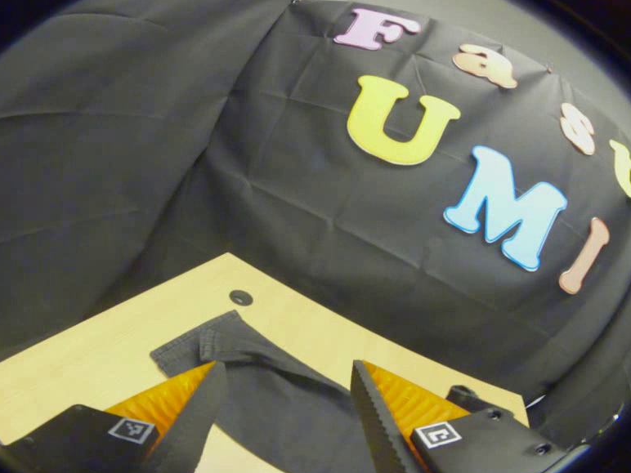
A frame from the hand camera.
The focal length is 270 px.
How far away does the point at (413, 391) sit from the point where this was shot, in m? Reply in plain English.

Close to 0.093 meters.

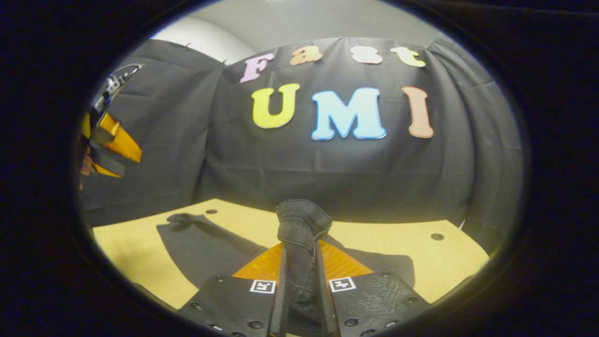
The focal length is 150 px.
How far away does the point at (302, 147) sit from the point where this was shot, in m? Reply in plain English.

Close to 0.718 meters.

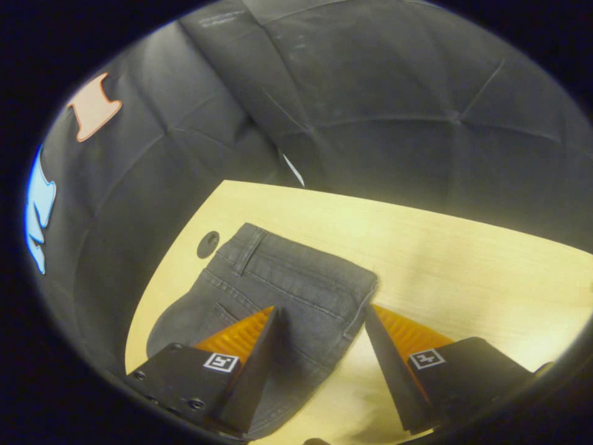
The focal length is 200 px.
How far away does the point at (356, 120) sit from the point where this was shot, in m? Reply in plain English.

Close to 0.358 meters.

